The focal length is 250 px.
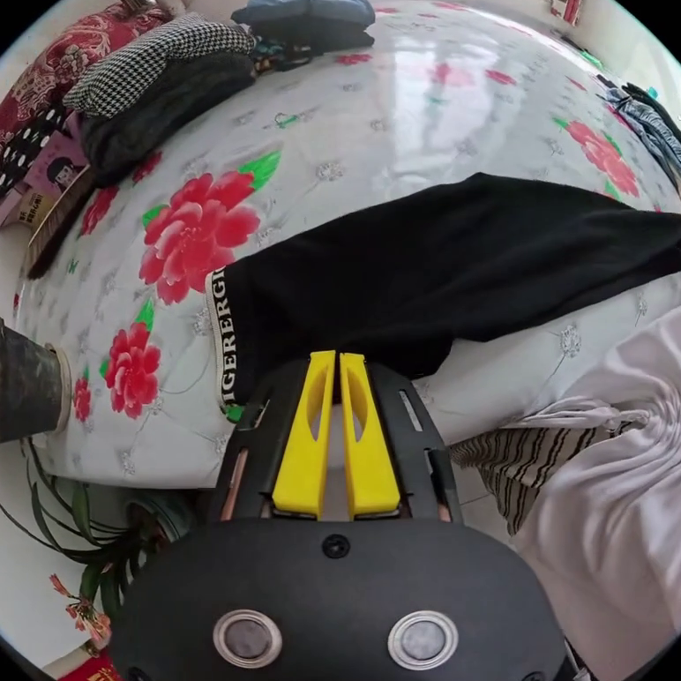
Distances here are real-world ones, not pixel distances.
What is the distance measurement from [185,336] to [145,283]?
0.135 metres

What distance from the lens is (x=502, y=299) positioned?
0.763 feet

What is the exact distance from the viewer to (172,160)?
354 mm

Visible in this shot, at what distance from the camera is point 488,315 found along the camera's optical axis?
0.757 ft

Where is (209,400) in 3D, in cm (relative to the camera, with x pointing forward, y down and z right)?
(26.5, 6.9, -15.6)

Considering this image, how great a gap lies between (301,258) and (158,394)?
0.261 m

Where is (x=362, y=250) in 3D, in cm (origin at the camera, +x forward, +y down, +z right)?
(25.4, -9.5, 2.3)

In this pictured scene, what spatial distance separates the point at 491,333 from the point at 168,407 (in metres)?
0.399

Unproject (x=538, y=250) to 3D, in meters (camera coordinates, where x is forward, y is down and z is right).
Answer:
(0.232, -0.112, 0.238)

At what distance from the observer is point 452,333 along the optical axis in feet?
0.758

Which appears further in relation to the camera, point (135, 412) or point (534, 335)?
point (135, 412)

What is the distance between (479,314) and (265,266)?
0.753ft

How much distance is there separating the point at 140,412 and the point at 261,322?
236mm

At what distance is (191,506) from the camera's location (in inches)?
29.23

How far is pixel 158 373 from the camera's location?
284mm

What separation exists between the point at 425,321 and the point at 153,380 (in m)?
0.355

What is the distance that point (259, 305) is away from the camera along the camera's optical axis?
0.835 ft

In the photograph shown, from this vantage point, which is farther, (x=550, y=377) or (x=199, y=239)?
(x=199, y=239)

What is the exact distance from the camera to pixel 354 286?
0.835 ft

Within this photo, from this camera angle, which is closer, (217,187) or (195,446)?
(195,446)

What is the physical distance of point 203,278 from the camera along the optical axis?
0.297m
